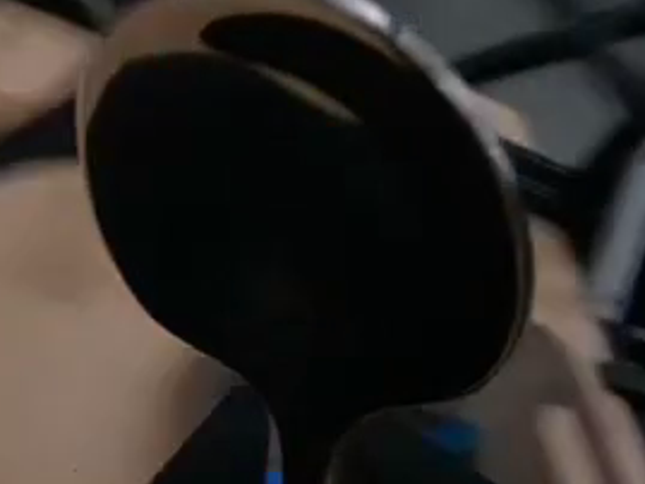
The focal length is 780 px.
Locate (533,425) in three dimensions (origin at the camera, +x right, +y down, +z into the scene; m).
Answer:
(0.111, 0.098, 0.423)

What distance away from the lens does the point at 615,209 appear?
669 mm

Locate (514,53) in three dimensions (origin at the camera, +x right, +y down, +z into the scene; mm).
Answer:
(140, -140, 611)

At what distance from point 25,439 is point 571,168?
0.537m

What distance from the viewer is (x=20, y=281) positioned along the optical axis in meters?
0.379

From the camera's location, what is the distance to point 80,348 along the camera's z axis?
0.368 metres

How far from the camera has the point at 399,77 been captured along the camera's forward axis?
3.38 inches

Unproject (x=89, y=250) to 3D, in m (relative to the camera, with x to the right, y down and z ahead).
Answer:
(-0.129, 0.005, 0.417)

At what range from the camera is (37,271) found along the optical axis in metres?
0.388

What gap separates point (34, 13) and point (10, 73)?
0.269 feet

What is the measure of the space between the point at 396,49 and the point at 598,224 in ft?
2.097

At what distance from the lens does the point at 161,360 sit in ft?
1.273

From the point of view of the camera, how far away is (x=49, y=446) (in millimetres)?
324

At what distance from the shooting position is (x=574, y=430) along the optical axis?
0.398 meters

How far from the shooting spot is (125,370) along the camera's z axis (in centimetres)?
37.2

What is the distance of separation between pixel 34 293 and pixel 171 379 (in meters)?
0.082

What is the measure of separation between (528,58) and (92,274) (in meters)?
0.376
